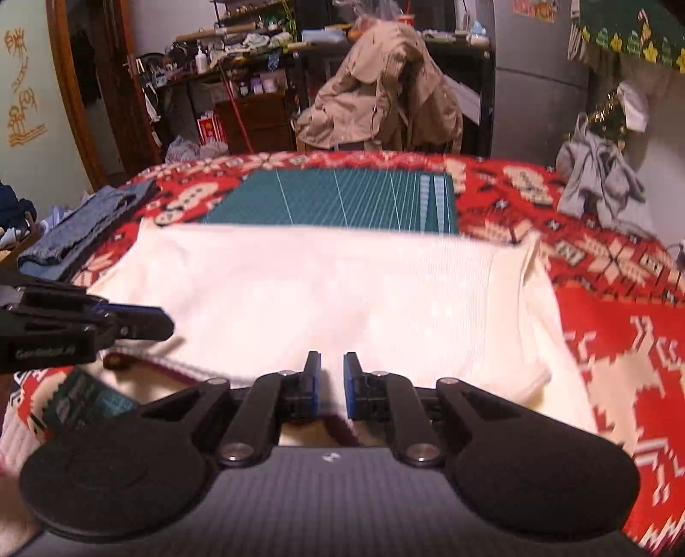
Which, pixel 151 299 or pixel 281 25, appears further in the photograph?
pixel 281 25

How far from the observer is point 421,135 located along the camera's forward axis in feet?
3.518

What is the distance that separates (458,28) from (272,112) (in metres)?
1.290

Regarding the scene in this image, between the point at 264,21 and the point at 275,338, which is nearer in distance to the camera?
the point at 275,338

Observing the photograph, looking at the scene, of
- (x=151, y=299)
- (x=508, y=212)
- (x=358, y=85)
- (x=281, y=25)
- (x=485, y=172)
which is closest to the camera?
(x=151, y=299)

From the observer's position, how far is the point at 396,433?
62 millimetres

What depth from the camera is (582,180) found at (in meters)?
0.292

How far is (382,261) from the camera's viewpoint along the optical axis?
0.821ft

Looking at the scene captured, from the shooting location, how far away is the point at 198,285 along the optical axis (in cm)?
25.3

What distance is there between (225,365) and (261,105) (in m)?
1.867

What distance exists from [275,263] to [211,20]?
2.429m

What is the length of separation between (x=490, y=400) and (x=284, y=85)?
1982mm

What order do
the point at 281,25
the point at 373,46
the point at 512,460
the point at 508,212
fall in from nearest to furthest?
the point at 512,460 → the point at 508,212 → the point at 373,46 → the point at 281,25

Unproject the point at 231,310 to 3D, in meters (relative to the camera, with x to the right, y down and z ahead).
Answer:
(-0.072, 0.021, 0.225)

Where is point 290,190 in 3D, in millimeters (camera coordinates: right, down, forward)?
(-54, -121, 413)

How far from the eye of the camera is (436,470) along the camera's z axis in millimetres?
51

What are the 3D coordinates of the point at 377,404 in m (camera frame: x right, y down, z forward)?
(0.014, 0.036, 0.089)

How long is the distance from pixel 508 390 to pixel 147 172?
2.474 ft

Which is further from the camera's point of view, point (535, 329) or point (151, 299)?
point (151, 299)

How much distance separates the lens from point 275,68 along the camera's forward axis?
1490mm

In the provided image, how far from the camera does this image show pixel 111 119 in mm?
2207

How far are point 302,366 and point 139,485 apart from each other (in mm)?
145

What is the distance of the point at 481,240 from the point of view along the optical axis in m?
0.287
